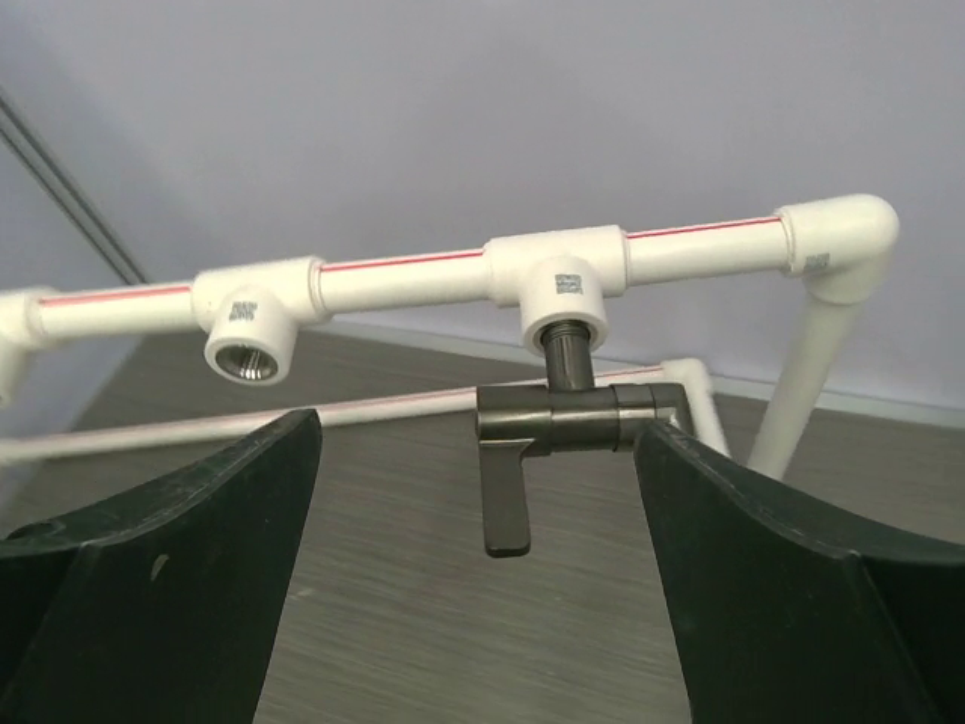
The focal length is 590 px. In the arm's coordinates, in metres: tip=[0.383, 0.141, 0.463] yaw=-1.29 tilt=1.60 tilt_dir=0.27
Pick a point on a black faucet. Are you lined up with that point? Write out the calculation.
Black faucet: at (581, 415)
Going straight down, the gripper lands at: (506, 546)
Gap right in the picture ≈ 0.030 m
Gap up in the picture ≈ 0.052 m
Picture right, in the arm's axes = (cos(yaw), sin(yaw)) = (cos(-1.29), sin(-1.29)) = (0.277, -0.961)
Picture up, in the arm's axes = (-sin(yaw), cos(yaw)) = (0.961, 0.277)
Move = gap right × picture right + gap up × picture up = 0.030 × (0.277, -0.961) + 0.052 × (0.961, 0.277) = (0.058, -0.014) m
Goal = tip + move = (0.383, 0.141) + (0.058, -0.014) = (0.441, 0.127) m
Distance to move = √(0.058² + (-0.014)²) = 0.060 m
Lined up (within 0.02 m)? 0.060 ≥ 0.02, so no
